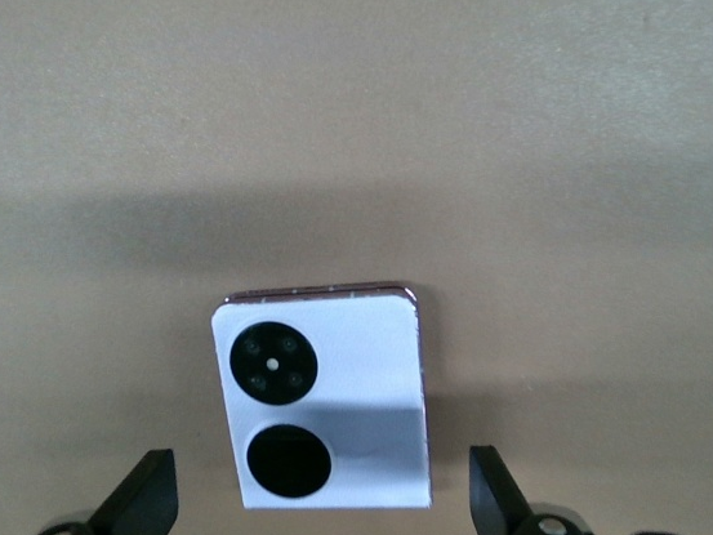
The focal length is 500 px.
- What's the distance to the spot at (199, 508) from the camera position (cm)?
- about 21.2 centimeters
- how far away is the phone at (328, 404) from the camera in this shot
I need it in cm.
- about 17.9 centimeters
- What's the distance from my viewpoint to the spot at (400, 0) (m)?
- about 0.160 meters
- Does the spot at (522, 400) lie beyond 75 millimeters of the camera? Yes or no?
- yes
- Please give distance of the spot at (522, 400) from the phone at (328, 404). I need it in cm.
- about 7.2 centimeters
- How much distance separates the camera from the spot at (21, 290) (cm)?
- about 20.0 centimeters
